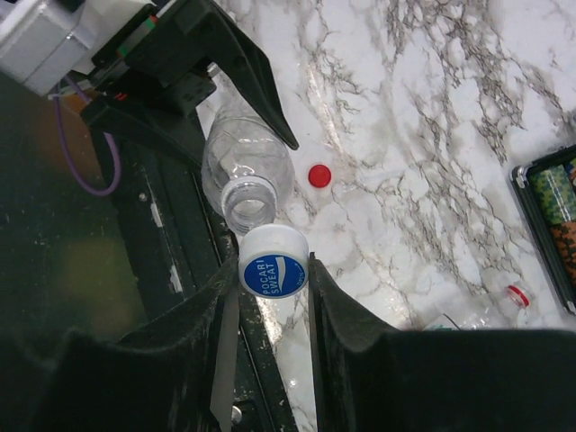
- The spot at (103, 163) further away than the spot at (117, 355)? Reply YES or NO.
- YES.
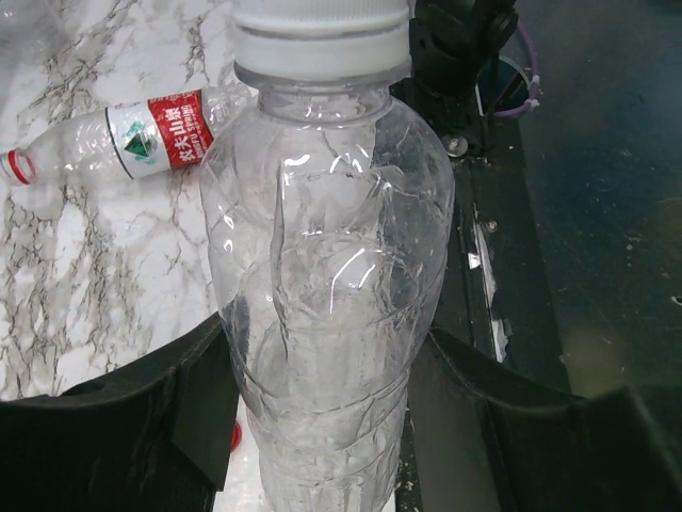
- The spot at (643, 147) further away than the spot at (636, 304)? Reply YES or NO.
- YES.
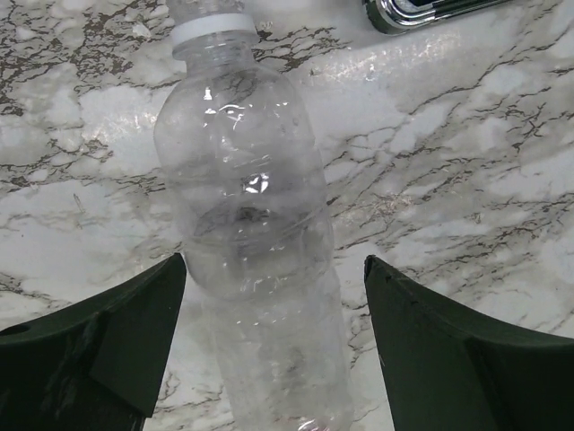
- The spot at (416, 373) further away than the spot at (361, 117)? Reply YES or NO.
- NO.
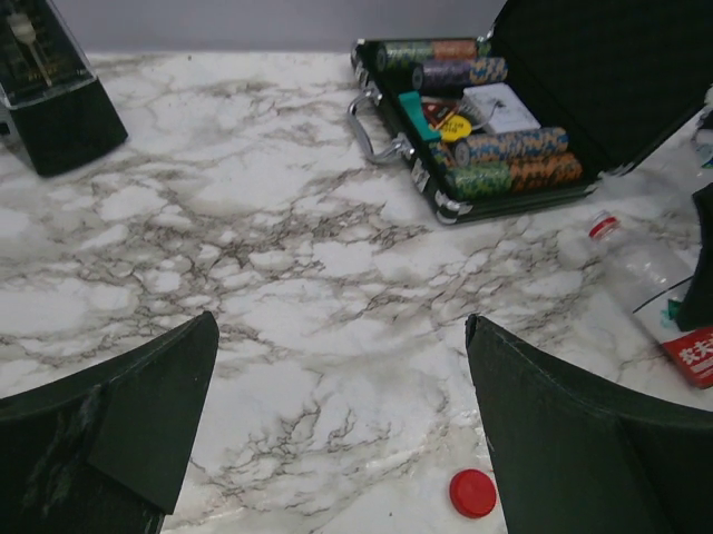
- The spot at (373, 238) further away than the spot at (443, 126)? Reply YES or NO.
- NO.
